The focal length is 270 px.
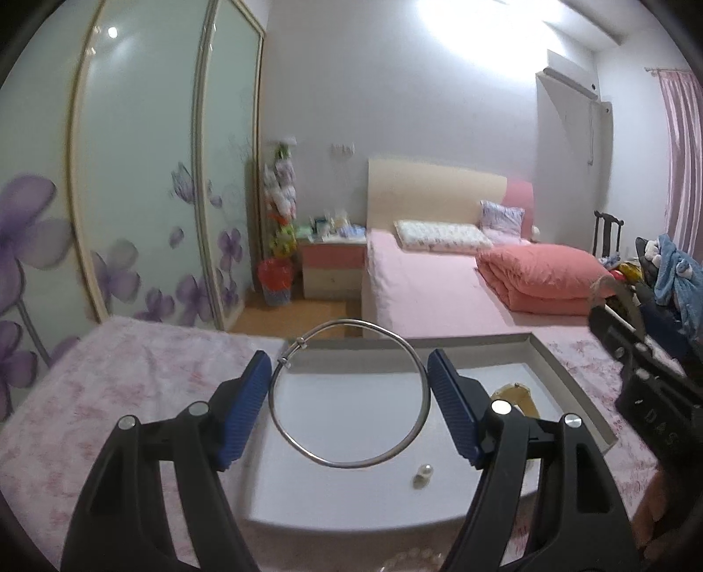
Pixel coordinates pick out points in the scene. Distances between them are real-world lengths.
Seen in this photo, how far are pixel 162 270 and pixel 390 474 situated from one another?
1183mm

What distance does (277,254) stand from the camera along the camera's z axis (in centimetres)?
197.1

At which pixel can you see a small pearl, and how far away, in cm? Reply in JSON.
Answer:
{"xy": [422, 472], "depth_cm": 17.5}

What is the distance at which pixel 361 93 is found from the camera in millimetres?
1681

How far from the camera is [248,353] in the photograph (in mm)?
316

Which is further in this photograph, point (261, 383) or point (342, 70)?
point (342, 70)

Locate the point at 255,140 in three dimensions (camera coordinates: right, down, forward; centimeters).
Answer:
(-73.5, -113.0, 177.6)

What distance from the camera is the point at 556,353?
1.007 feet

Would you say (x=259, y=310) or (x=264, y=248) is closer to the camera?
(x=259, y=310)

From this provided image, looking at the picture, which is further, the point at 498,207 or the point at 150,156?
the point at 498,207

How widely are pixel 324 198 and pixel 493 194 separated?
137.1 centimetres

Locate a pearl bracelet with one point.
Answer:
(412, 561)

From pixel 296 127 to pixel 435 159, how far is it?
110.9cm

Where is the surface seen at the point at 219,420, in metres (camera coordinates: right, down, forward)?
(-0.039, 0.040, 0.067)

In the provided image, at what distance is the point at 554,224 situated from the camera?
6.573ft

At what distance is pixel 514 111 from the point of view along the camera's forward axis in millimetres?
1645

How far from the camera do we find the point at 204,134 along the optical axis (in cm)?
109.1

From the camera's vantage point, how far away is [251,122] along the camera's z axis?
1.668m

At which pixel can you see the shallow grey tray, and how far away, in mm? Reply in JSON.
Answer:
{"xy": [566, 374], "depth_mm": 227}

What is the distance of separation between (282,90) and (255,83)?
233mm

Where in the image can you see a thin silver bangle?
(352,462)
